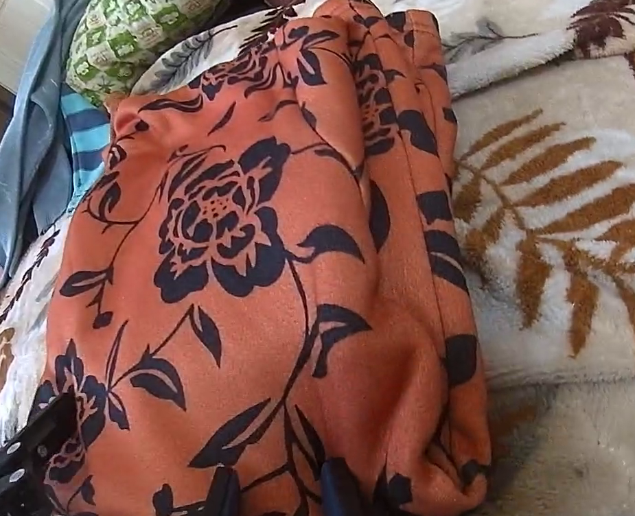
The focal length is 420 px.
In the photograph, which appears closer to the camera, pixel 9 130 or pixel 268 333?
pixel 268 333

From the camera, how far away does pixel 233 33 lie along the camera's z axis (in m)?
0.439

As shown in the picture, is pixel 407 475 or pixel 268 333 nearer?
pixel 407 475

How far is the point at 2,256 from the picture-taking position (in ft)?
1.993

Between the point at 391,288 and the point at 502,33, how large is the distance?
0.184 meters

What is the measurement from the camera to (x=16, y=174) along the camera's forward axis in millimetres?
518

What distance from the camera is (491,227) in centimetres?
13.9

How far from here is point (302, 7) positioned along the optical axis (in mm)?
401

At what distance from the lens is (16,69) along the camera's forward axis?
0.951 meters

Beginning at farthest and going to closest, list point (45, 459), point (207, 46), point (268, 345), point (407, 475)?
point (207, 46) > point (45, 459) > point (268, 345) > point (407, 475)

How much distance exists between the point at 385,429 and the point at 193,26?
59.4 centimetres

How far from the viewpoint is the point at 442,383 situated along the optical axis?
10.4 cm

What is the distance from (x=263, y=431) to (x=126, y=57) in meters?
0.584

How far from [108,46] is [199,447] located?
1.923ft

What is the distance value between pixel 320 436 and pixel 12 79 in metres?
1.372

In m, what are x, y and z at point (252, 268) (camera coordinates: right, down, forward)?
(-0.021, 0.003, 0.135)

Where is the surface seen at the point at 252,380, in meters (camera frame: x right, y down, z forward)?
(-0.019, 0.035, 0.118)

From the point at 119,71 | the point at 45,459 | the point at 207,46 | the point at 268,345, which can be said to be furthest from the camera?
the point at 119,71

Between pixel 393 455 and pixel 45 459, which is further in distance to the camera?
pixel 45 459

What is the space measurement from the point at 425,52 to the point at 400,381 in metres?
0.154

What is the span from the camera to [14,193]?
527 mm

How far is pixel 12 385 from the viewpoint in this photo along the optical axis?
305mm

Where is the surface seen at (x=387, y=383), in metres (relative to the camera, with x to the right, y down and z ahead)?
(0.018, 0.031, 0.102)
